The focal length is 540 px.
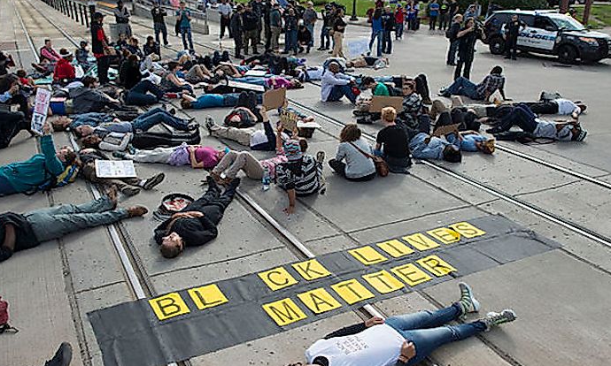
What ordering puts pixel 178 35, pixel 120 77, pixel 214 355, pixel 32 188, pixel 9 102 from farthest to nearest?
pixel 178 35, pixel 120 77, pixel 9 102, pixel 32 188, pixel 214 355

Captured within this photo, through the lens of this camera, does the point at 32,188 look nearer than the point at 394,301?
No

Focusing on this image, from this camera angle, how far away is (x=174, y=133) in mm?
10396

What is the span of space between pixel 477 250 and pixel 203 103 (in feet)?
28.1

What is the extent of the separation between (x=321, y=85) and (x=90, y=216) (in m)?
8.46

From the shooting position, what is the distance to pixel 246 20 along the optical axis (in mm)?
20841

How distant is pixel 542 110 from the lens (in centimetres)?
1268

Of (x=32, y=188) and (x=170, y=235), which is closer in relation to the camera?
(x=170, y=235)

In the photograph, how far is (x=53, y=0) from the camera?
203 ft

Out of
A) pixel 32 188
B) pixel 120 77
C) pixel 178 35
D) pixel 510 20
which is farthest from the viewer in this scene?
pixel 178 35

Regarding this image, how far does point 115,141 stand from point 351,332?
6.95m

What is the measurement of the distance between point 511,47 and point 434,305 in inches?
712

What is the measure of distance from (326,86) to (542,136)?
5344 millimetres

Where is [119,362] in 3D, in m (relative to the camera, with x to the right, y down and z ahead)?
(-1.61, 1.56, 4.62)

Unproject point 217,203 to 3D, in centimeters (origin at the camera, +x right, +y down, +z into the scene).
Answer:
(-123, 29, 751)

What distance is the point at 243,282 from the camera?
5.84 meters

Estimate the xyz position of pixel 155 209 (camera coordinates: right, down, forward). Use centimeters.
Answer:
(-215, 37, 769)

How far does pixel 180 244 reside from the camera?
20.9ft

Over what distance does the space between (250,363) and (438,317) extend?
71.7 inches

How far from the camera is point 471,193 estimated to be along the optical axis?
8414 millimetres

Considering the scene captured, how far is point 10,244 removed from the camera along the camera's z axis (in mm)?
6230

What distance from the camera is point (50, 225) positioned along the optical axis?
661cm

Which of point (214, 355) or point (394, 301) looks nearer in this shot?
point (214, 355)
